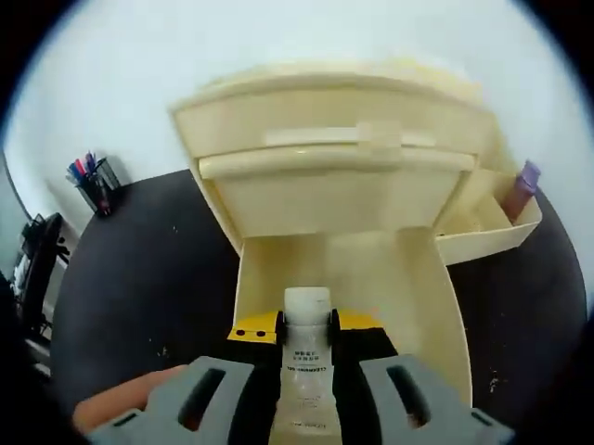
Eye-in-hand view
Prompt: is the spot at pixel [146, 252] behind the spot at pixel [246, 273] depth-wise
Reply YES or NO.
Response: YES

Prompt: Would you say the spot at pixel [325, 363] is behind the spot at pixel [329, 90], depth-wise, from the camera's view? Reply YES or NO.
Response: YES

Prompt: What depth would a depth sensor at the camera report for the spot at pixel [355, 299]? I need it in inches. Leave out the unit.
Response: 5.5

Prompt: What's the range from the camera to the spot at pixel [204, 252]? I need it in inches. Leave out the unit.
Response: 7.2

